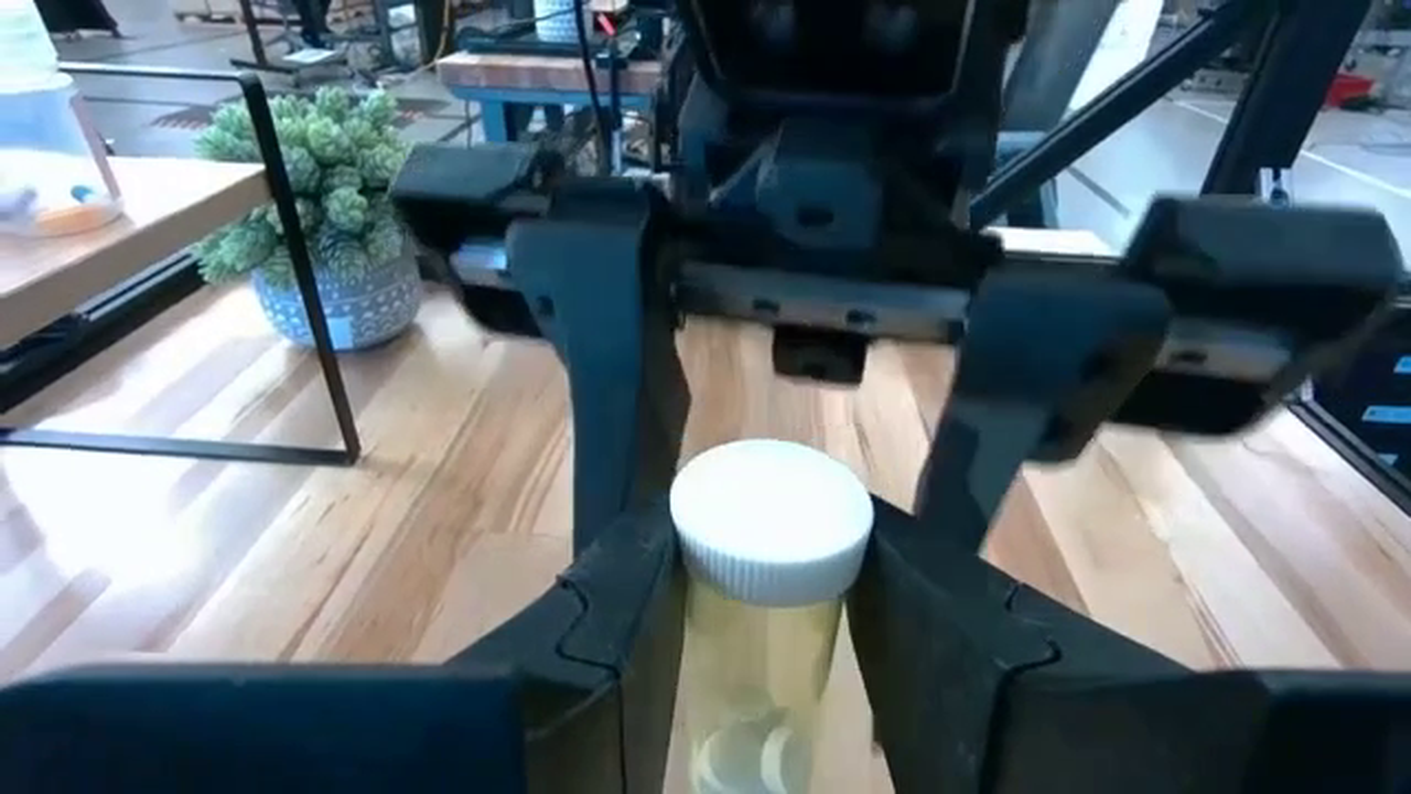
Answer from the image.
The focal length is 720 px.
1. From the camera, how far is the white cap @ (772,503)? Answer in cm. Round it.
10 centimeters
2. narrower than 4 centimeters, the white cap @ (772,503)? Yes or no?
Yes
